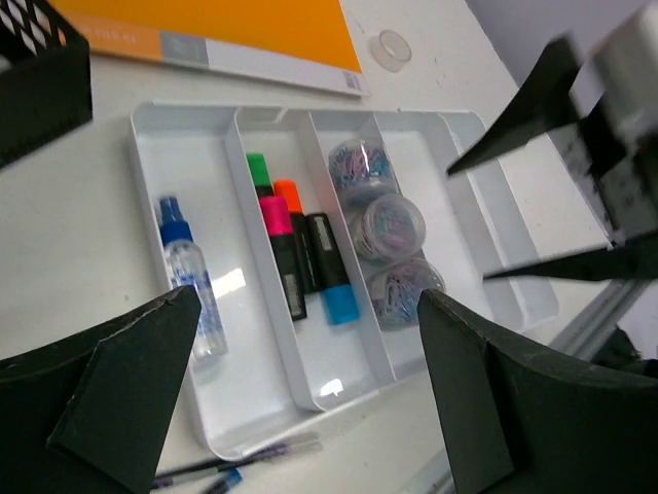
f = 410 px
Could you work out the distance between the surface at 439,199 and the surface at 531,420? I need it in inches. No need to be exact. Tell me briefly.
Approximately 17 inches.
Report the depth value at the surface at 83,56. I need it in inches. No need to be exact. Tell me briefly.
About 10 inches from the camera.
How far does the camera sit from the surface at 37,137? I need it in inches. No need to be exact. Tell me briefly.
The surface at 37,137 sits about 11 inches away.
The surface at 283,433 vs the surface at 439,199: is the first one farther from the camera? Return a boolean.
False
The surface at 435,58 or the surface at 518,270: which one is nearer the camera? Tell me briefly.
Should be the surface at 518,270.
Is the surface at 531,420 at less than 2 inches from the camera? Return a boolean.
False
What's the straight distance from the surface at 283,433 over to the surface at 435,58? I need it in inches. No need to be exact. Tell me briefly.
Best guess: 21 inches.
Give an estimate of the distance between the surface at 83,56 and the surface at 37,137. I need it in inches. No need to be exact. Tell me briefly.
Approximately 3 inches.
